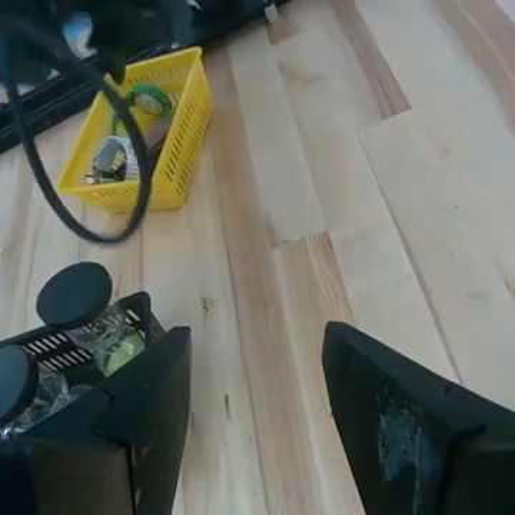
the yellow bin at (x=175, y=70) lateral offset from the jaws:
Left by 5.5 cm
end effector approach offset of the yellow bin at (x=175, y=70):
37.8 cm
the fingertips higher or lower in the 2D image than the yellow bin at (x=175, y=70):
Lower
